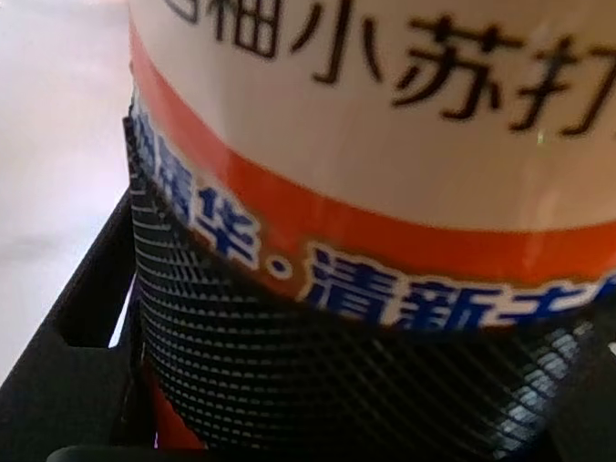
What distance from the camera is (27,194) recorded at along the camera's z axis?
39.1 centimetres

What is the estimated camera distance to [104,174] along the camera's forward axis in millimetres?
411

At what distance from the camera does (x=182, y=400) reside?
7.6cm

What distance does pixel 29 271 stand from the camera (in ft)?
1.398

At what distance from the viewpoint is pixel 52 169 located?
0.390 m

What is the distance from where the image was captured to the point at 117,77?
0.391 meters

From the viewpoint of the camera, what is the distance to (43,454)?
6.8 centimetres

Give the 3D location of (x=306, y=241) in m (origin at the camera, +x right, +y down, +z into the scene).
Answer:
(0.000, 0.001, 0.054)

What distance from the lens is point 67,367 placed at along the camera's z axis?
3.10 inches

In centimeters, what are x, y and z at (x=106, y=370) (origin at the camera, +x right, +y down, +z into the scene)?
(-2.8, 1.9, 7.9)

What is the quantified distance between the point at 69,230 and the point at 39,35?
141mm

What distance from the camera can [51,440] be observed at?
70 mm

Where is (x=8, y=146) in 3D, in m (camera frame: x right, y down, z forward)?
(-0.198, -0.056, 0.371)
